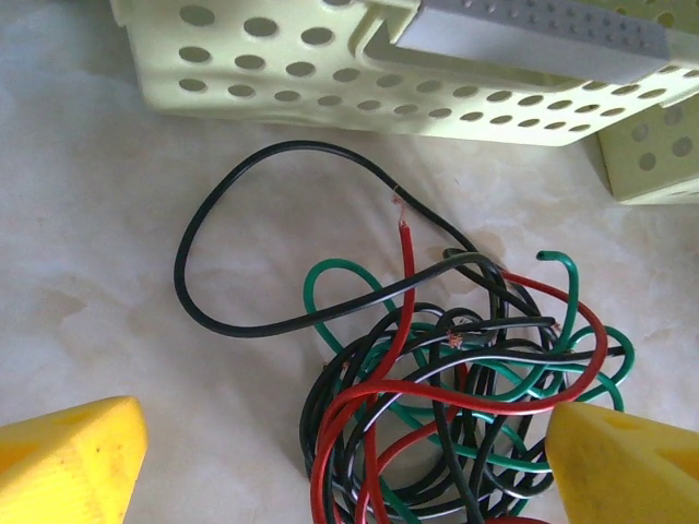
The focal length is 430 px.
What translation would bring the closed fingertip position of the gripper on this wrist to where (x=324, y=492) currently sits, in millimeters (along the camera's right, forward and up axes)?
(-6, 27, -30)

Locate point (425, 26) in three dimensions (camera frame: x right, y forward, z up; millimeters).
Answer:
(18, 92, 51)

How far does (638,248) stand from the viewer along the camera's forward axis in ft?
0.722

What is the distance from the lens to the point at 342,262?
15.4 cm

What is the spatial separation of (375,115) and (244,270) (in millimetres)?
73

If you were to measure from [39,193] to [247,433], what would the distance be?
0.098 meters

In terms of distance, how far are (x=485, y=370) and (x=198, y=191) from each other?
0.120m

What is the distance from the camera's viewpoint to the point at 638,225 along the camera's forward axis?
0.733 feet

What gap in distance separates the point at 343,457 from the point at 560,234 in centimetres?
14.7

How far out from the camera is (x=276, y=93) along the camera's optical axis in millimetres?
136

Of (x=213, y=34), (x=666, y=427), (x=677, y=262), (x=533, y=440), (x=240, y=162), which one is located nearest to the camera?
(x=666, y=427)

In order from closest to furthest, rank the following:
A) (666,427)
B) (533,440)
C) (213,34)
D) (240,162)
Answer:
(666,427)
(213,34)
(240,162)
(533,440)

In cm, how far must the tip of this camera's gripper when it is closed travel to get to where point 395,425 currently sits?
6.8

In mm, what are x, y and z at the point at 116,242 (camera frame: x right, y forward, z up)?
(-71, 134, 7)

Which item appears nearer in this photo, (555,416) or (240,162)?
(555,416)

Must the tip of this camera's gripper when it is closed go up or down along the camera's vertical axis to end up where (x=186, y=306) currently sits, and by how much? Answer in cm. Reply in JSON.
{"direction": "up", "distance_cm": 2.2}

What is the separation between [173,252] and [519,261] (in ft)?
0.468

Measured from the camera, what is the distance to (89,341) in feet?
0.414

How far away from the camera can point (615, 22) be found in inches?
4.26

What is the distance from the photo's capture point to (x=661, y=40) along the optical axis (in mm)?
115

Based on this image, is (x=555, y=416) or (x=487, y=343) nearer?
(x=555, y=416)

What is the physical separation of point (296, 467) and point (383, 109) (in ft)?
0.415

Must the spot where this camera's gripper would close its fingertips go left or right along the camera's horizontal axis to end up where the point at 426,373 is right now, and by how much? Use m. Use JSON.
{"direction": "right", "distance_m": 0.024}

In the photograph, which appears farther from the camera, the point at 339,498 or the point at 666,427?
the point at 339,498

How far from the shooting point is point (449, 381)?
162 mm

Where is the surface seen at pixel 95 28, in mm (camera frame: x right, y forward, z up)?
(-84, 144, 81)

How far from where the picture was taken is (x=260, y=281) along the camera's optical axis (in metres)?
0.148
